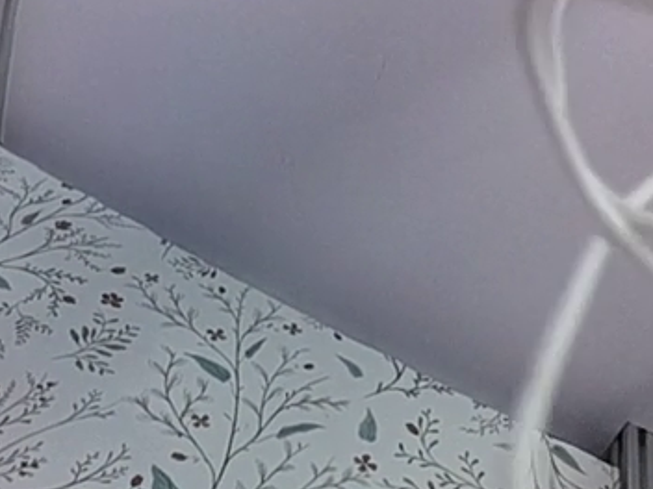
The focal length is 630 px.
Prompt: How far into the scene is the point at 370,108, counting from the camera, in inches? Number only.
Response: 19.1

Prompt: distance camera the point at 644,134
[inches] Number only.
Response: 16.2

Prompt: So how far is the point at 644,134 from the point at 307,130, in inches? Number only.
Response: 10.4

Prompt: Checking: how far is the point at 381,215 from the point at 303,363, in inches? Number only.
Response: 5.6

